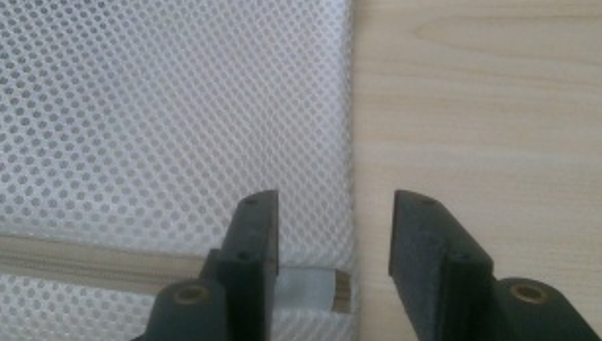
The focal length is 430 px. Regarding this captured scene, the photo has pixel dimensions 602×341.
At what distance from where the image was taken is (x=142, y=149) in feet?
0.546

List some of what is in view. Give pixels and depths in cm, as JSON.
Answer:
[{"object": "beige zipper", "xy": [59, 259], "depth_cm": 14.2}]

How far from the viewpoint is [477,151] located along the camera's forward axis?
0.171 m

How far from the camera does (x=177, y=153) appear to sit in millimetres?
167

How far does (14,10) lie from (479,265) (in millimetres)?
207

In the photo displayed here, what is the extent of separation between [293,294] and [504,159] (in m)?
0.098

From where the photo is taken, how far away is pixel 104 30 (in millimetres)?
188

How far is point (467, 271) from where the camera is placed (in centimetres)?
7.2

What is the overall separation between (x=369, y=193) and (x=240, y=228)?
3.70 inches

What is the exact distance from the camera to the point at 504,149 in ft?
0.555

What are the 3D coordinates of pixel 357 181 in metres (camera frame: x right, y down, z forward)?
(0.023, 0.005, 0.176)

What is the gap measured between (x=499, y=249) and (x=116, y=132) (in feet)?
0.505

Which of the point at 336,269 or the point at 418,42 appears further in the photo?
the point at 418,42

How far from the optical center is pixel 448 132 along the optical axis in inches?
6.91

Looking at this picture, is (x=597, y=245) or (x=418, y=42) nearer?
(x=597, y=245)

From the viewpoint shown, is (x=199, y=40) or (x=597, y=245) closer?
(x=597, y=245)

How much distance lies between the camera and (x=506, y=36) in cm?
18.8

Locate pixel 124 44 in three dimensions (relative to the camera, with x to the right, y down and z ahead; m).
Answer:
(-0.076, -0.055, 0.187)
